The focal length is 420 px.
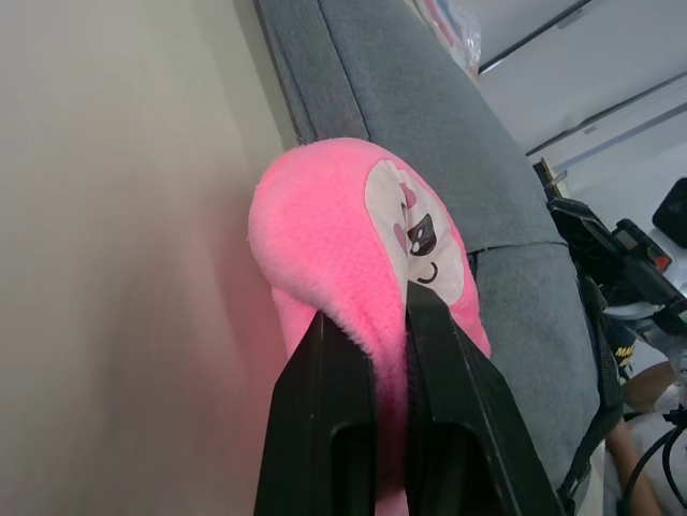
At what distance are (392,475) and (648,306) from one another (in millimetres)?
341

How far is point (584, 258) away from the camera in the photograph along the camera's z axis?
0.32m

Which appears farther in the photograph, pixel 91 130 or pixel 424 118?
pixel 424 118

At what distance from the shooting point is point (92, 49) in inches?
4.75

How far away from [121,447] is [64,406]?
0.53 inches

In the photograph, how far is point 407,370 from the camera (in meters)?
0.07

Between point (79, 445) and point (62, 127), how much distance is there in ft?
0.24

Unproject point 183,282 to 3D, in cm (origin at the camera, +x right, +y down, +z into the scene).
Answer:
(-4.0, 0.7, 10.9)

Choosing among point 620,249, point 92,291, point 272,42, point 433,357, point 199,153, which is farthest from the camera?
point 620,249

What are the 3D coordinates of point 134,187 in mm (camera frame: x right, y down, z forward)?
(-54, -18, 111)

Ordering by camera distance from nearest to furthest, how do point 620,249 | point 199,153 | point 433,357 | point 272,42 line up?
1. point 433,357
2. point 199,153
3. point 272,42
4. point 620,249

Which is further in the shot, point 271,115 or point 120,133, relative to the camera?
point 271,115

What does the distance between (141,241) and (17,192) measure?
2.7 centimetres

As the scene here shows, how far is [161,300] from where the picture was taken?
102 mm

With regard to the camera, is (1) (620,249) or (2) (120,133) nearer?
(2) (120,133)

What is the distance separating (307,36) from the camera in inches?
6.80

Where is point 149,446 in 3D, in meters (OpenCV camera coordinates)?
(-0.039, 0.039, 0.087)

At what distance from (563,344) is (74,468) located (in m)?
0.18

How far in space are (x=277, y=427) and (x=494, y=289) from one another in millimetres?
131

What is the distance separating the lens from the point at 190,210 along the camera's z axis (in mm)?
122

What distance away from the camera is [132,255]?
10.2 cm

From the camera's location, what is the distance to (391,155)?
0.353 ft

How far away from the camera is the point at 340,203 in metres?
0.08
